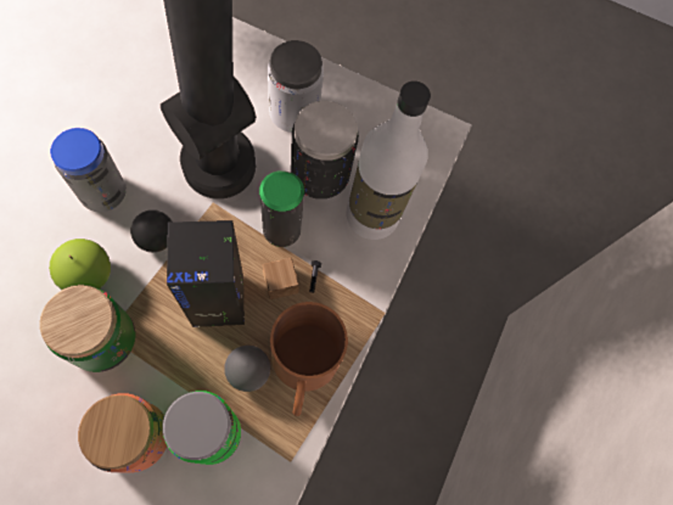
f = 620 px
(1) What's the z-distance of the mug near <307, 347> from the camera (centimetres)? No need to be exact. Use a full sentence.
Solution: Relative to the camera, the mug near <307, 347> sits at a depth of 81 cm.
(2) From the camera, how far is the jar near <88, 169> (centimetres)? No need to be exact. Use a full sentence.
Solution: The jar near <88, 169> sits 75 cm from the camera.
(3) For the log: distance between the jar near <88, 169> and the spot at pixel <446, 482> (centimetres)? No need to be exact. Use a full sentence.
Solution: As the crow flies, the jar near <88, 169> to the spot at pixel <446, 482> is 107 cm.
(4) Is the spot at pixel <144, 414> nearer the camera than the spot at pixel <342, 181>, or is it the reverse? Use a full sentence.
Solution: The nearer to the camera, of the spot at pixel <144, 414> and the spot at pixel <342, 181>, is the spot at pixel <144, 414>.
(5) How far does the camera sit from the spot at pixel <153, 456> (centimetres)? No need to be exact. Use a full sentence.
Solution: The spot at pixel <153, 456> lies at roughly 71 cm from the camera.
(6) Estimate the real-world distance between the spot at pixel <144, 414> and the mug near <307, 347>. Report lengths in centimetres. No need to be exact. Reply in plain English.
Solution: Straight-line distance, the spot at pixel <144, 414> to the mug near <307, 347>: 22 cm.
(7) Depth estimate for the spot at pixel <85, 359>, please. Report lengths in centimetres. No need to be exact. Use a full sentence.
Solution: Looking through the camera, the spot at pixel <85, 359> is about 70 cm away.
